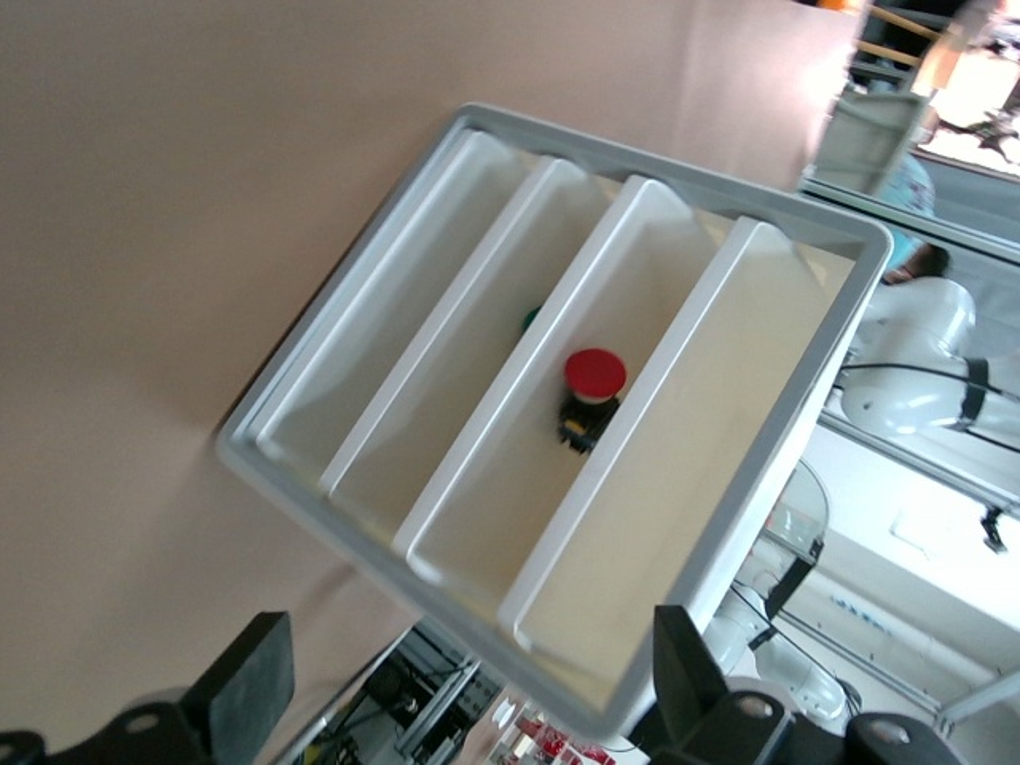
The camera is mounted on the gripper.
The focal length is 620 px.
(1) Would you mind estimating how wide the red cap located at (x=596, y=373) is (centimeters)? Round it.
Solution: 4 centimeters
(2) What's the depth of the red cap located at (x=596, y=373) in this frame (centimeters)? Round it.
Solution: 39 centimeters
